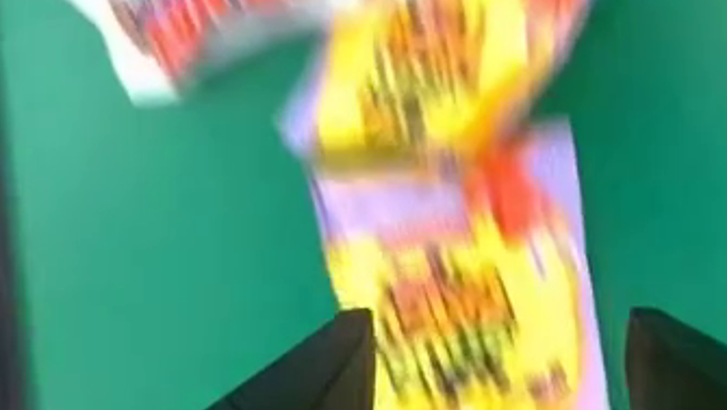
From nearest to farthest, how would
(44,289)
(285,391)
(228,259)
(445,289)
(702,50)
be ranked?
(285,391) < (702,50) < (445,289) < (228,259) < (44,289)

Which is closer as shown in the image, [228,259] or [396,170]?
[396,170]

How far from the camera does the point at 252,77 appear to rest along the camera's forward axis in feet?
0.685

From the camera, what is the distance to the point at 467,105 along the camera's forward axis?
157 millimetres

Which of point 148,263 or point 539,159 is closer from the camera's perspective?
point 539,159

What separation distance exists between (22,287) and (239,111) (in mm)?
110

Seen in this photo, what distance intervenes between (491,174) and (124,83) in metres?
0.119

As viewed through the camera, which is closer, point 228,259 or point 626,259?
point 626,259

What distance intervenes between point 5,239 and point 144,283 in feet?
0.182

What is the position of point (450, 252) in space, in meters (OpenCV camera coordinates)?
(0.023, 0.013, 0.184)

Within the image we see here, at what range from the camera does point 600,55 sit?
172mm

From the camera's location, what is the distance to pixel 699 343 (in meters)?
0.082

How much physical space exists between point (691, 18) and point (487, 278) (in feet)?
0.268

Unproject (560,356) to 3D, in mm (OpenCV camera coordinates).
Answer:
(53, 41, 184)

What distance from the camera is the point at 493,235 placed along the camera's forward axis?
0.596 ft

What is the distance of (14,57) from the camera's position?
0.784 feet

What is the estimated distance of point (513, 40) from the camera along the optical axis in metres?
0.155

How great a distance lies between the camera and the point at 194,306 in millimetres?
234

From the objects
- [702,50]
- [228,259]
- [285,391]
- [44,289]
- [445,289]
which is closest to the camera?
[285,391]

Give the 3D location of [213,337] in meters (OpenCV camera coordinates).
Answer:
(-0.048, 0.043, 0.234)

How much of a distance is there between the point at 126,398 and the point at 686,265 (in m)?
0.190

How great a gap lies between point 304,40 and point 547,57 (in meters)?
0.075

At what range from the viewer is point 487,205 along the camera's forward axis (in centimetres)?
18.1
